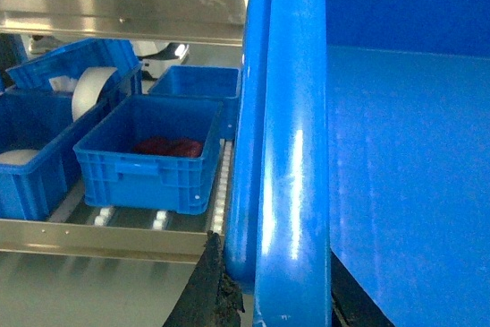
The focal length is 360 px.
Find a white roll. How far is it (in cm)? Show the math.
Location: (88, 91)
Edges: (72, 115), (102, 67)
Size in pixels = √((102 - 72)² + (115 - 67)²) = 57 px
Real size ≈ 18.8 cm
Distance = focal length · real size / size in pixels = 360 · 18.8 / 57 = 118.7 cm
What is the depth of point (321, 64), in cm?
9.6
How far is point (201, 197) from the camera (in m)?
0.950
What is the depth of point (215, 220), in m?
0.941
